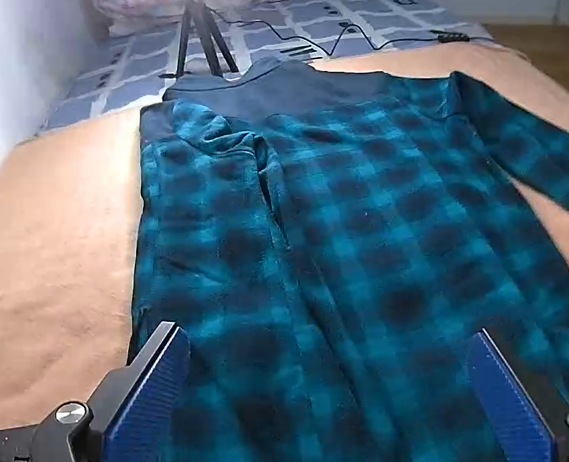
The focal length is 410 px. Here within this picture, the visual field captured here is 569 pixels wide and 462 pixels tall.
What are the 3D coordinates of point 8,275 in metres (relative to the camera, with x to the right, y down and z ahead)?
(-0.340, 0.055, 0.428)

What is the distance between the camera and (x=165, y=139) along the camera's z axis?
506mm

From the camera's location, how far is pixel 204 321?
0.311m

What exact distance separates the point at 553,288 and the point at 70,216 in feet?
1.764

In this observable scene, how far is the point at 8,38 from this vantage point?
625 mm

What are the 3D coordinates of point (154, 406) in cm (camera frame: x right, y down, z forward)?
(-3.2, 4.2, 9.2)

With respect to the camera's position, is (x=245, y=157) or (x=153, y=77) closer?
(x=245, y=157)

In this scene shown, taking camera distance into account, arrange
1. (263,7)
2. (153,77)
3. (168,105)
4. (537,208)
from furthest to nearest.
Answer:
(263,7) → (153,77) → (168,105) → (537,208)

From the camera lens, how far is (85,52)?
3.312ft

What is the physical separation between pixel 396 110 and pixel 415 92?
0.069m

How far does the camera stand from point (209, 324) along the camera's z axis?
30.8 cm

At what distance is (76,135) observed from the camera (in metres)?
0.638

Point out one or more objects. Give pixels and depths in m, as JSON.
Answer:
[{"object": "tan blanket", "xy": [41, 267], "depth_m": 0.428}, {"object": "tripod", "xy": [193, 8], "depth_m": 0.632}]

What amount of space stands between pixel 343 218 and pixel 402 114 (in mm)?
206

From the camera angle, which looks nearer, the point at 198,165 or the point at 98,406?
the point at 98,406

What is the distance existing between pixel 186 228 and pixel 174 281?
0.061 m

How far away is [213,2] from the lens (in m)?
1.055

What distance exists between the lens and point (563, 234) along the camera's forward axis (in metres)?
0.347
